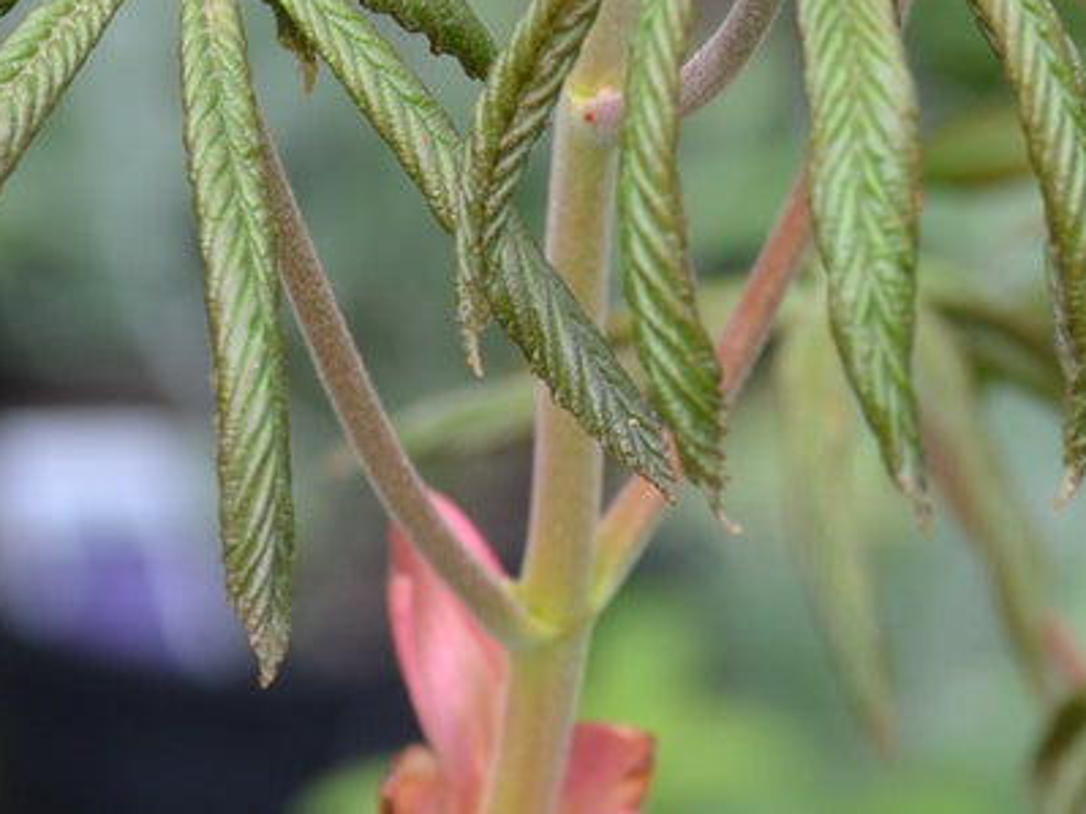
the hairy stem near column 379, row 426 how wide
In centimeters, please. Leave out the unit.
0.5

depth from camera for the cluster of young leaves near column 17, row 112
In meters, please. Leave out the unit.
0.474

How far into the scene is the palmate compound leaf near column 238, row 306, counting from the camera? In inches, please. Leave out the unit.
18.2

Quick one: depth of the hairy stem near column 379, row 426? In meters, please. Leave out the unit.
0.492

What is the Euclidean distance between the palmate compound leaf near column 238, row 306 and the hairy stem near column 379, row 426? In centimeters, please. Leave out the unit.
3.7

